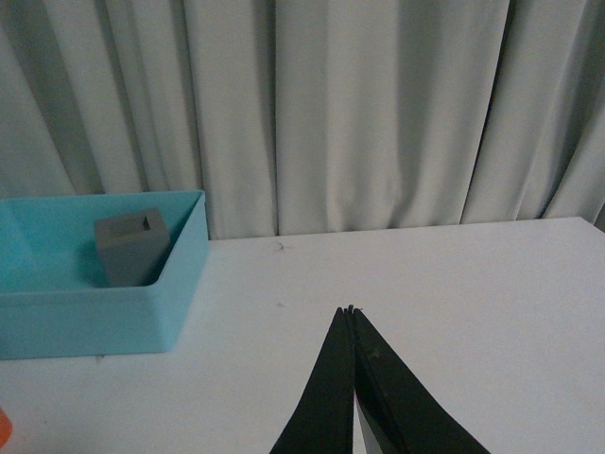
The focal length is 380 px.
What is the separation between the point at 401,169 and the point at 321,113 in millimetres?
175

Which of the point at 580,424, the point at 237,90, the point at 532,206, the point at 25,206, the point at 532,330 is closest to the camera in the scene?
the point at 580,424

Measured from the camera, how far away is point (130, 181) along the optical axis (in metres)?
0.579

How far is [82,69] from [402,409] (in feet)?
1.851

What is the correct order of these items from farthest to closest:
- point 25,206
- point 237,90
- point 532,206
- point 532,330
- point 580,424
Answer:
1. point 532,206
2. point 25,206
3. point 237,90
4. point 532,330
5. point 580,424

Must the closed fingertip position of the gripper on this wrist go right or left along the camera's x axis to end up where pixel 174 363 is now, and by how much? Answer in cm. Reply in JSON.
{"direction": "left", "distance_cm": 15.3}

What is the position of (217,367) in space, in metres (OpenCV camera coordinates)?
(-0.095, 0.151, 0.417)

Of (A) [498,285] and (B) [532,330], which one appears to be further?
(A) [498,285]

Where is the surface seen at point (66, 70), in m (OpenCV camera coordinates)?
(-0.300, -0.204, 0.473)

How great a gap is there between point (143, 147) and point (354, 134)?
1.027 feet

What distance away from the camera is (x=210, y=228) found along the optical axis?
0.627 m

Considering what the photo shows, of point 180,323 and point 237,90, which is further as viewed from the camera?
point 237,90

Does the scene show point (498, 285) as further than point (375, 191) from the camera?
No

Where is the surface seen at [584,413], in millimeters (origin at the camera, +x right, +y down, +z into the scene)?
(271, 176, 360)

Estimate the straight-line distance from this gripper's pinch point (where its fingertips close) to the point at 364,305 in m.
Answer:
0.412

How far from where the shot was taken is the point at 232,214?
61.9 cm

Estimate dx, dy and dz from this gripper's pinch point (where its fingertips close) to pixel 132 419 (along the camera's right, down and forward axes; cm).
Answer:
(-17.5, 16.2, 26.7)

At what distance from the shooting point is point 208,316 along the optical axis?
48.8cm

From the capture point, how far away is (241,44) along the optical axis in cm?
48.1

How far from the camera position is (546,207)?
0.668 meters

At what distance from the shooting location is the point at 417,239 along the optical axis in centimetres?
63.1

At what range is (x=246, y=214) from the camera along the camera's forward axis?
0.624 metres

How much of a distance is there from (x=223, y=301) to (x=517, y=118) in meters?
0.496

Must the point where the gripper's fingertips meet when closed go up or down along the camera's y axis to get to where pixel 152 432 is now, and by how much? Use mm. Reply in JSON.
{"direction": "down", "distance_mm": 169}

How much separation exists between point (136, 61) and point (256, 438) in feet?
1.528

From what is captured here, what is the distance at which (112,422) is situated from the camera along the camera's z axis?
14.36 inches

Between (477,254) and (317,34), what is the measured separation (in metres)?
0.400
